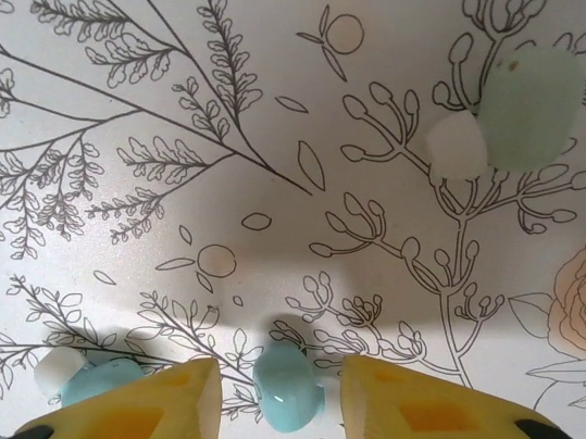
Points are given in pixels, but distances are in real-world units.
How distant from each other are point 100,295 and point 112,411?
0.127 feet

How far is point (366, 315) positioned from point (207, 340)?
0.133 ft

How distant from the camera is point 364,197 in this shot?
0.297 ft

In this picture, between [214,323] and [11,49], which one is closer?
[11,49]

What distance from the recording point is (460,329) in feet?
0.35

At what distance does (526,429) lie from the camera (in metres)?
0.06

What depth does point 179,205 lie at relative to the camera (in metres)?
0.09

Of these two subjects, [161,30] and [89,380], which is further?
[89,380]

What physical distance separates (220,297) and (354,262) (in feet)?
0.11

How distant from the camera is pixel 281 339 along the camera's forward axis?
107 millimetres

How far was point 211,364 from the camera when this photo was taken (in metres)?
0.09

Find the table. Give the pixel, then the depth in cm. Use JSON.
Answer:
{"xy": [141, 226], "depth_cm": 9.4}

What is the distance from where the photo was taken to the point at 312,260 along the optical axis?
0.319ft

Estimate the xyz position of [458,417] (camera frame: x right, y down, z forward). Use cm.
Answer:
(2.7, 3.2, 7.0)

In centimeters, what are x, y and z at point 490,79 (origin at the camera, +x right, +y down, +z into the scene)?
(3.6, -2.6, 7.9)

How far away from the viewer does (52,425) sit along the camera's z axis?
6.3cm

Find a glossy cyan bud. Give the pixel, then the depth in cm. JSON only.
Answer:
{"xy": [286, 391], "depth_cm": 9.7}

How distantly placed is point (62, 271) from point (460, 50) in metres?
0.10
